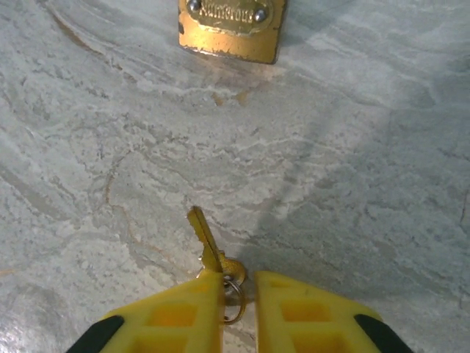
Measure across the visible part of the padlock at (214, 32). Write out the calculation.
Real span ≈ 2.9 cm
Edges: (178, 32), (280, 32)
Span in the image = 280 - 178 = 102 px
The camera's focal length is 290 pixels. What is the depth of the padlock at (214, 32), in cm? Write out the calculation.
Distance = focal length × real span / span in the image = 290 × 2.9 / 102 = 8.2 cm
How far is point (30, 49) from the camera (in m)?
0.10
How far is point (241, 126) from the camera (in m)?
0.09
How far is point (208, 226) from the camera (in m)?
0.10
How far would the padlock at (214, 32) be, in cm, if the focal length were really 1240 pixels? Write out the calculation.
Distance = focal length × real span / span in the image = 1240 × 2.9 / 102 = 35.3 cm
